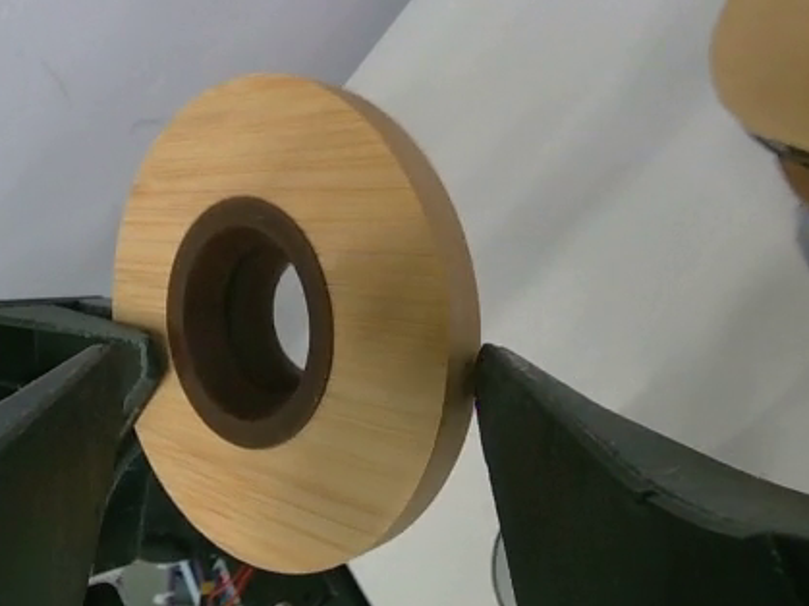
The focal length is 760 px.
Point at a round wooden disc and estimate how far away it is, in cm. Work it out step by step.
Pixel: (298, 468)
Endpoints: (251, 75), (345, 560)
Span in the image = sqrt((345 - 251)^2 + (560 - 75)^2) = 494 px
True span: about 11.5 cm
Depth = focal length * true span / span in the image = 760 * 11.5 / 494 = 17.7 cm
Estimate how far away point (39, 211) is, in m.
0.724
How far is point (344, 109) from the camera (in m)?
0.163
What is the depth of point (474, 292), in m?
0.154
